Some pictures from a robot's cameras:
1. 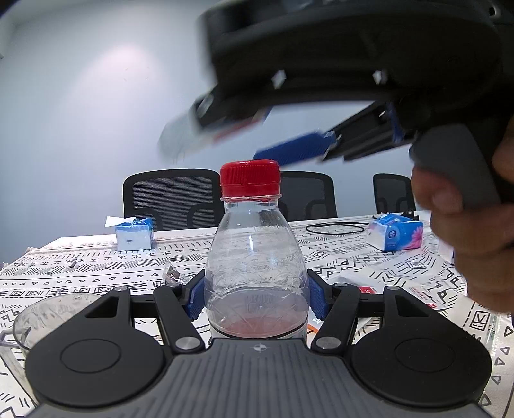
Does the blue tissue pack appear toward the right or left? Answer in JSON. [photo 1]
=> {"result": "left"}
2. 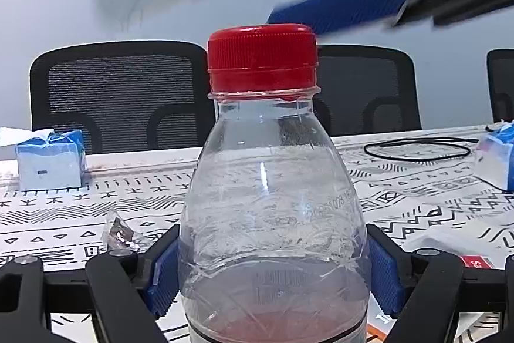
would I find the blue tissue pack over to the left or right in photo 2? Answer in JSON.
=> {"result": "left"}
